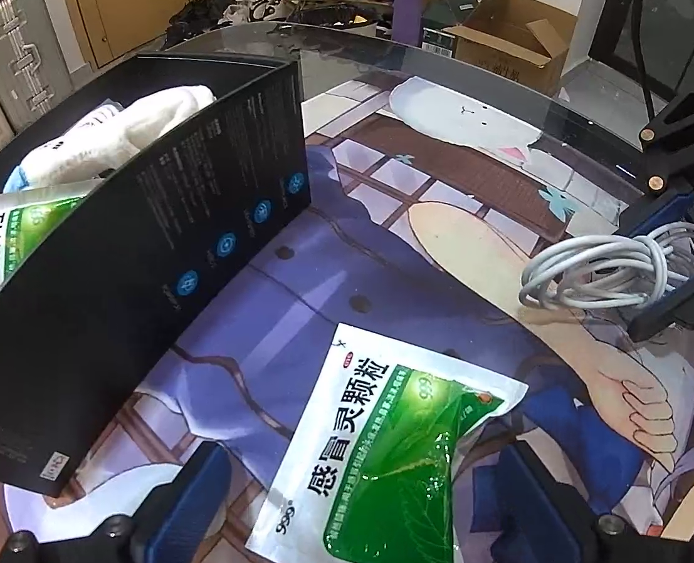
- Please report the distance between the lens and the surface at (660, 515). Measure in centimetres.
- 8.9 centimetres
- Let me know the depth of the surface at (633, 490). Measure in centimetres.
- 9.7 centimetres
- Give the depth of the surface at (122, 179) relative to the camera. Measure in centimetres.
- 9.1 centimetres
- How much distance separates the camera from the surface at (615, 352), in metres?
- 0.132 metres
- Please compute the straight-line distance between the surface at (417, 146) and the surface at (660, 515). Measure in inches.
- 8.7 inches
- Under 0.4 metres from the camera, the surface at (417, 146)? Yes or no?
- yes
